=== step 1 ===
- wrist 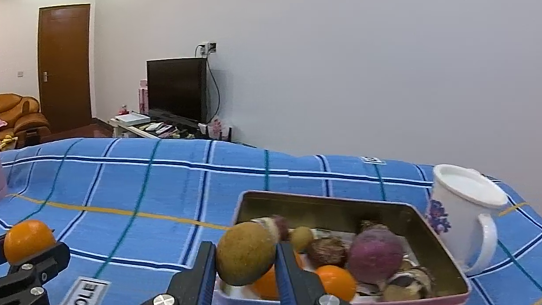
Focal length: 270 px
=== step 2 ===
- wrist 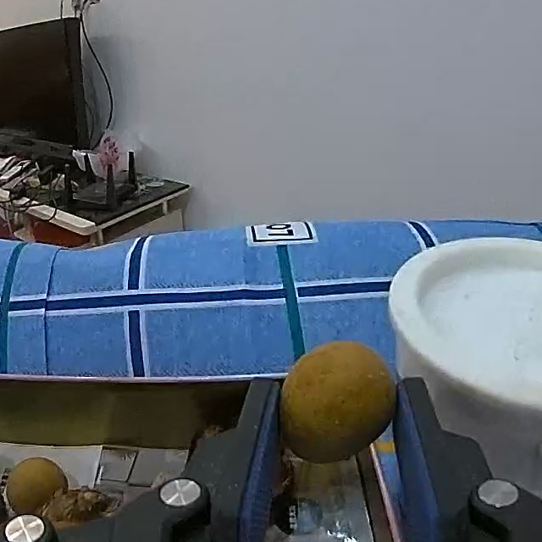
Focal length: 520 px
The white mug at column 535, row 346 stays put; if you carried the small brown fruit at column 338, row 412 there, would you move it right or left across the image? Right
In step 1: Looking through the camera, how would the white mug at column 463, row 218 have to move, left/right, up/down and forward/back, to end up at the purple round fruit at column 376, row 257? Left by 10.5 centimetres / down by 2.7 centimetres / forward by 0.2 centimetres
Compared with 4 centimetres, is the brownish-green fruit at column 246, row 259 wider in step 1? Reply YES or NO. NO
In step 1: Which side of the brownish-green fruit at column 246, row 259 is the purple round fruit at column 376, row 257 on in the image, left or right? Right
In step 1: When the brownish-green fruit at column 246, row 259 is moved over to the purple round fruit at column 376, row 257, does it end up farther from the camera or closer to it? Farther
